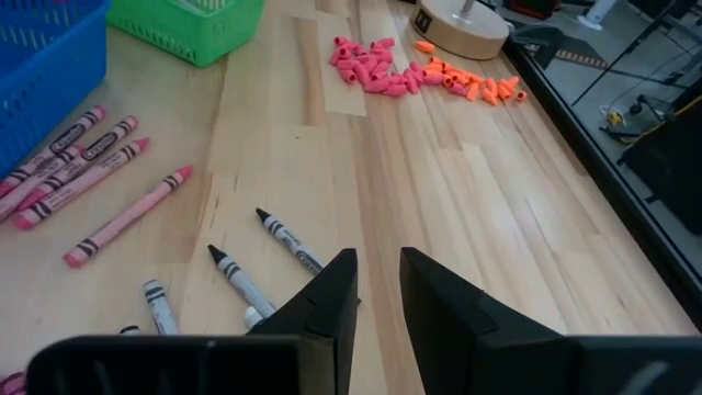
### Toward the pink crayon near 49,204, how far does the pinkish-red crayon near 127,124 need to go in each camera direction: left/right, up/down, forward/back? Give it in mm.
Left by 13 millimeters; down by 57 millimeters; back by 52 millimeters.

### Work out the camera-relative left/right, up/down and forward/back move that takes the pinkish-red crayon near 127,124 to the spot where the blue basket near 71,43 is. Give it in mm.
Left by 16 millimeters; up by 45 millimeters; back by 32 millimeters.

